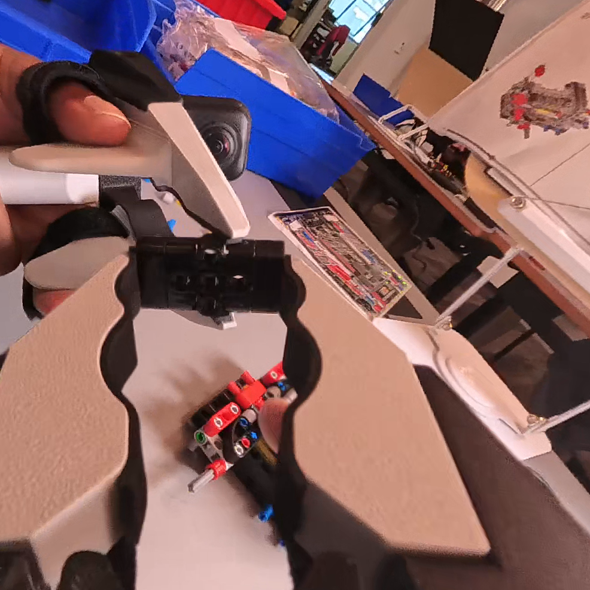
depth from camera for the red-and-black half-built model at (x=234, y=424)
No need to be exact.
236mm
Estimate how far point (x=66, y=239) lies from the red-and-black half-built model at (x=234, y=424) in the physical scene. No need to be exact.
120mm
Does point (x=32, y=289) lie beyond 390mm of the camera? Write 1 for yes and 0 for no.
0
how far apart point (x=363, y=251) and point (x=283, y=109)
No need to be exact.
218mm
